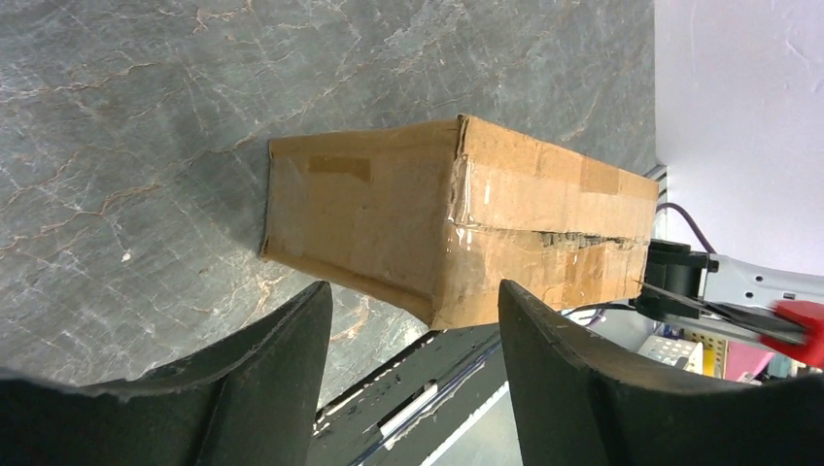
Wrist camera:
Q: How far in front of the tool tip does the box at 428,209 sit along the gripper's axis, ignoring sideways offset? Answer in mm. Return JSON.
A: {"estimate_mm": 24}
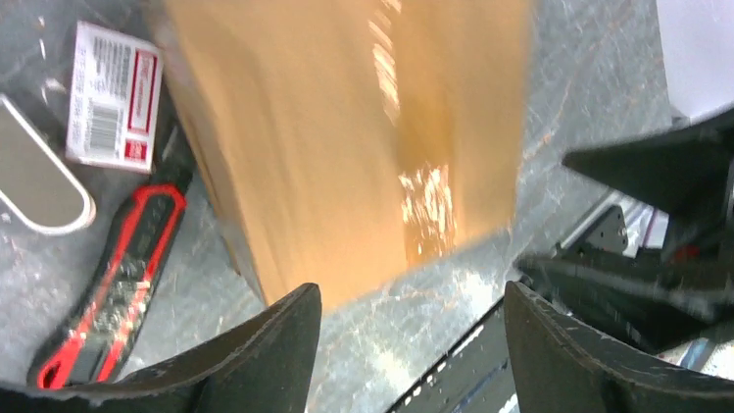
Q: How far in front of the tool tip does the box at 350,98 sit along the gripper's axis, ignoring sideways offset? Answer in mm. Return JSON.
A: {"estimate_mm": 105}
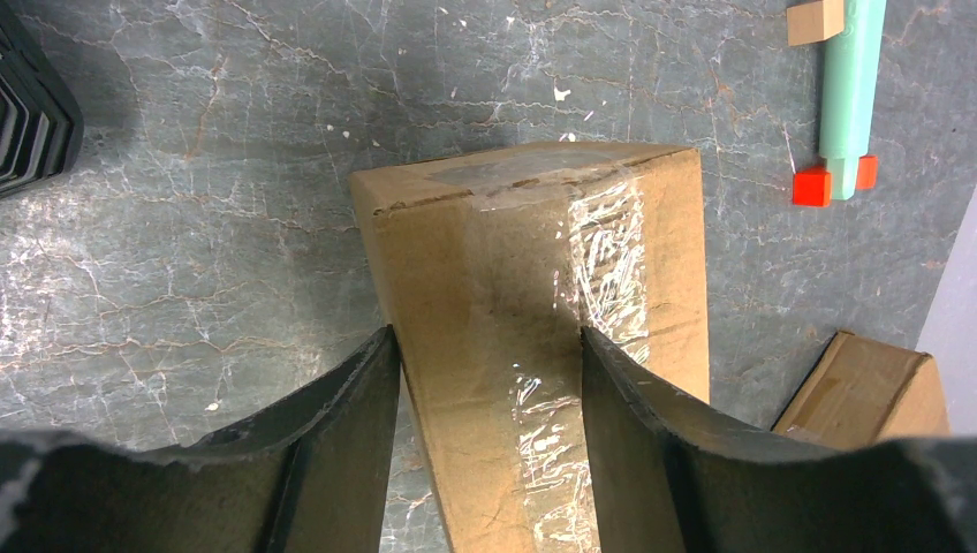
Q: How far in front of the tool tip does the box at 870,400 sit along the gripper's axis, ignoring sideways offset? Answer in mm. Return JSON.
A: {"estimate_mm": 107}
